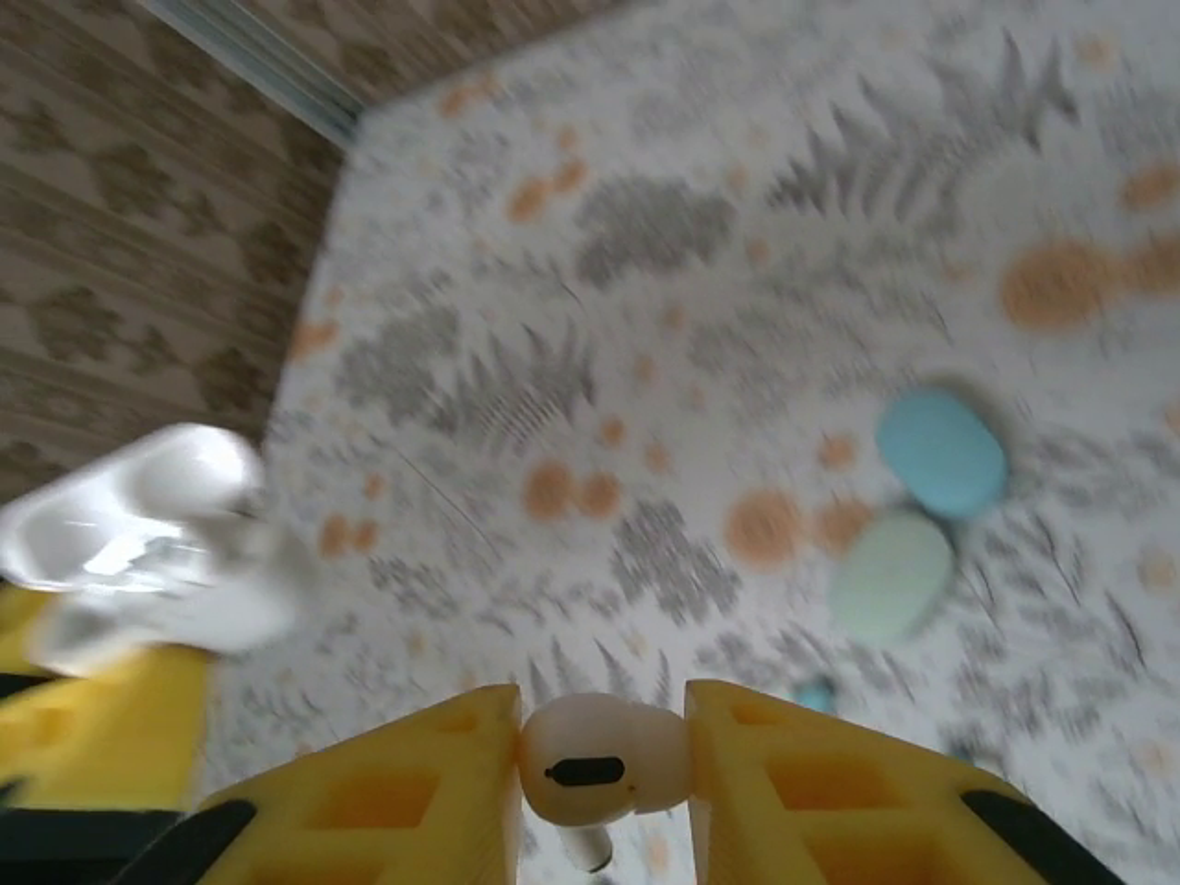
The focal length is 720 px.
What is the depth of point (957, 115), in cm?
37.1
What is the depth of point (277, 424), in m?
0.67
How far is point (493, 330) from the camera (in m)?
0.53
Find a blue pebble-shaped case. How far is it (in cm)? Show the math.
Location: (941, 450)
Endpoints: (899, 398), (988, 506)
Apparent size = sqrt((988 - 899)**2 + (506 - 398)**2) = 140 px
Real size ~ 6.0 cm
Depth = focal length * real size / apparent size = 720 * 6.0 / 140 = 30.9 cm
